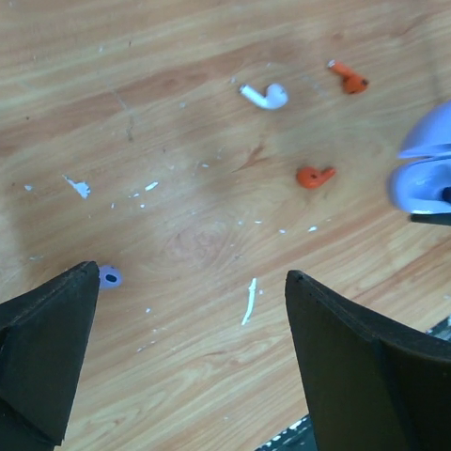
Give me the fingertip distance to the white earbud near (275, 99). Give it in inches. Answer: About 6.0 in.
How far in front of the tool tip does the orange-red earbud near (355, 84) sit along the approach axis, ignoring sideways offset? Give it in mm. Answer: About 169 mm.
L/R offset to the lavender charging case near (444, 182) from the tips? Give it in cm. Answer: Right by 9.4 cm.
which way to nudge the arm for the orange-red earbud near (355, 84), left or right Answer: Right.
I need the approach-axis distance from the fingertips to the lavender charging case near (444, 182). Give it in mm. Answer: About 19 mm.
